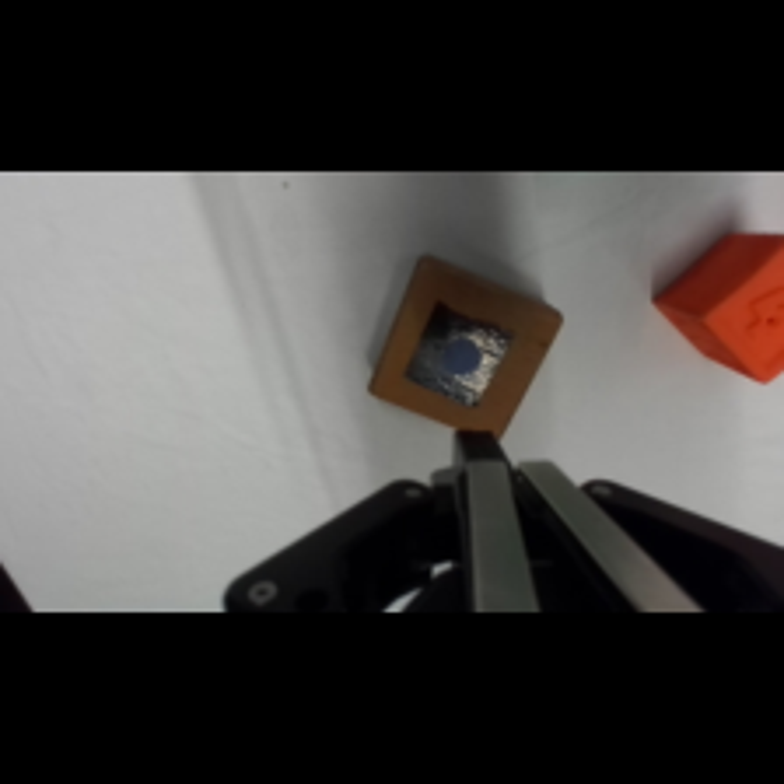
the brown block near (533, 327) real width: 8.6 cm
